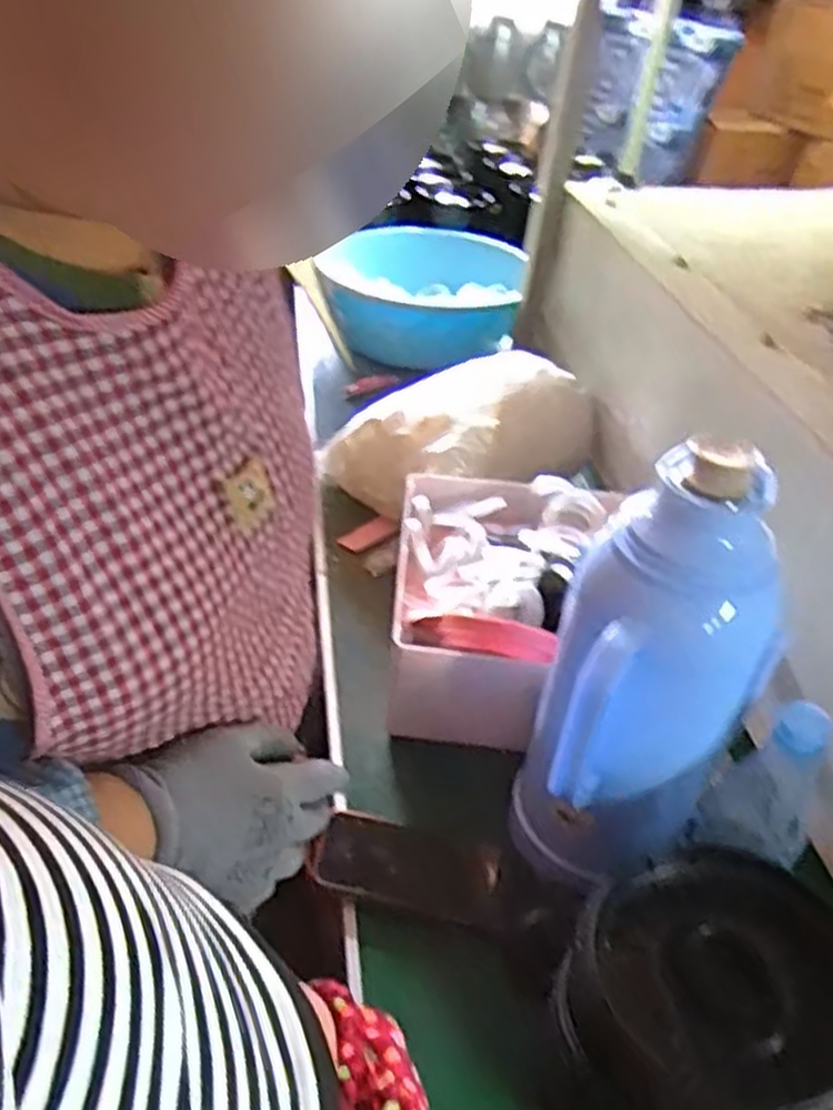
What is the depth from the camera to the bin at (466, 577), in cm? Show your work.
Edge pixels: (505, 480), (506, 751)
Real size across the view ≈ 27.0 cm
Apparent size = √((506 - 505)² + (751 - 480)²) = 271 px
Focal length ≈ 870 px
Distance = focal length × real size / apparent size = 870 × 27.0 / 271 = 86.7 cm
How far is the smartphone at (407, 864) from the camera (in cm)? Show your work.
Edge pixels: (312, 850), (501, 897)
Real size across the view ≈ 15.7 cm
Apparent size = √((501 - 312)² + (897 - 850)²) = 195 px
Distance = focal length × real size / apparent size = 870 × 15.7 / 195 = 70.0 cm
